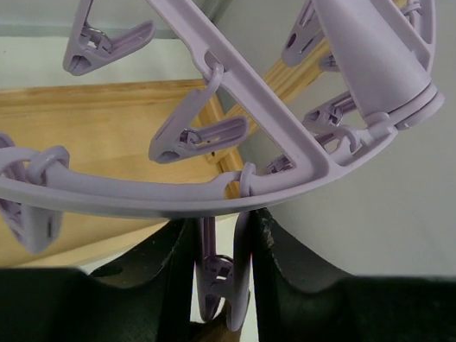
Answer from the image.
Q1. Determine the axial distance between the fingertips and the clip located at (231, 130). (Unit: cm) Roughly is fine.
A1. 3 cm

Q2. Is the gripper's aim off the clip located at (231, 130) by no more than 3 cm? Return a boolean.
A2. true

